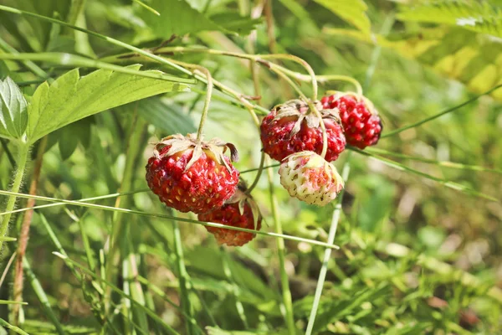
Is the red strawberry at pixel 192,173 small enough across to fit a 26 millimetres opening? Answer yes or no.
yes
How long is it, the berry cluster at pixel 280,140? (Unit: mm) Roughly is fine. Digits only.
37
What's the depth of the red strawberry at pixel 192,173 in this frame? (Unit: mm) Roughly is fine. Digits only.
126
